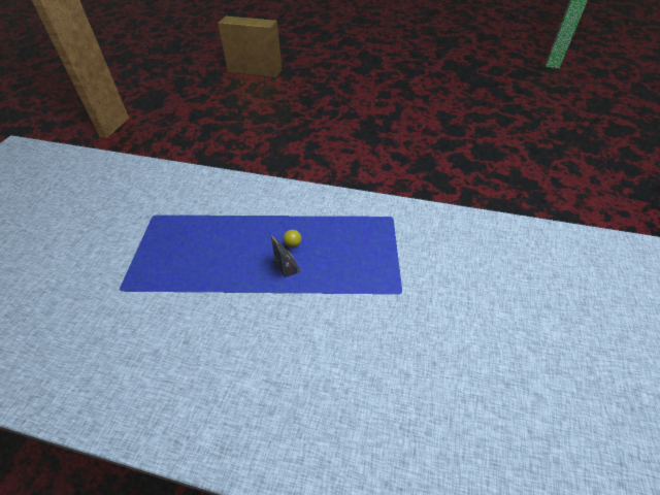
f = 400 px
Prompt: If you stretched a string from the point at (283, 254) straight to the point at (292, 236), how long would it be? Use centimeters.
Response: approx. 8cm

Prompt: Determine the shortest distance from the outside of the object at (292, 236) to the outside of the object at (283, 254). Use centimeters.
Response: approx. 1cm

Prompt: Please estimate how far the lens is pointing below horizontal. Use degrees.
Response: approx. 48 degrees

